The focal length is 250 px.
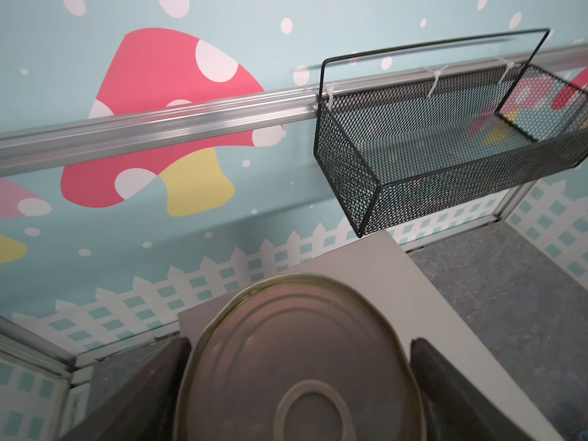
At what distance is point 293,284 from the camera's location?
99 mm

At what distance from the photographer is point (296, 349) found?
85mm

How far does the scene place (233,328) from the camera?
8.8cm

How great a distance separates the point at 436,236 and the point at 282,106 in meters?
0.625

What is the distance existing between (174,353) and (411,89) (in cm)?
39.6

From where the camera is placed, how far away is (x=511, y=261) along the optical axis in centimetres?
64.8

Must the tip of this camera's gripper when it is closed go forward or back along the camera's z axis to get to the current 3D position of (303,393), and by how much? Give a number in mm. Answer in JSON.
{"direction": "back", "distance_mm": 18}

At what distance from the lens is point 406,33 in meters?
0.329

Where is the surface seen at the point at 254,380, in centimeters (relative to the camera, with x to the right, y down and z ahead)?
(-1.3, 4.7, 7.9)

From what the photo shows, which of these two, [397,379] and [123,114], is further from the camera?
[123,114]

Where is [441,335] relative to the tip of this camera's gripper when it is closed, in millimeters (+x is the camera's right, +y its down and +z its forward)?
(114, 35, 97)

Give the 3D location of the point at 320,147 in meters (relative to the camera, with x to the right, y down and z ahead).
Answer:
(0.037, -0.096, 0.339)

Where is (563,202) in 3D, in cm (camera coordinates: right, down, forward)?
(70.9, -4.4, 63.1)

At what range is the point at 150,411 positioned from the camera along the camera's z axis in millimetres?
76

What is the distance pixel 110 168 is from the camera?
0.317 metres

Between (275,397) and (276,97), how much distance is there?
0.297 meters

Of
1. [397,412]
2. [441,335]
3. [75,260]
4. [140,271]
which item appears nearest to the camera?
[397,412]

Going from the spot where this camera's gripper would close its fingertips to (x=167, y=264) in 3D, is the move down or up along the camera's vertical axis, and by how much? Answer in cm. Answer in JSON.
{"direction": "down", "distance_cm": 2.7}

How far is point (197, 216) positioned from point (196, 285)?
0.180 metres

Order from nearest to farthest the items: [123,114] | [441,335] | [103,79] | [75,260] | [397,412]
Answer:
[397,412] → [441,335] → [103,79] → [123,114] → [75,260]

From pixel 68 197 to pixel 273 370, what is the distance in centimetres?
38.1

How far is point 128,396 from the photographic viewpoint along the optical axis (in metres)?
0.068

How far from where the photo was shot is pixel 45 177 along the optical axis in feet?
0.982

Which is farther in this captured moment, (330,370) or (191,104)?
(191,104)

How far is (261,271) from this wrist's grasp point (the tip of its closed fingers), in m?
0.484

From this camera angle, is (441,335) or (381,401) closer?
(381,401)

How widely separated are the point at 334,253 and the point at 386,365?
0.523ft
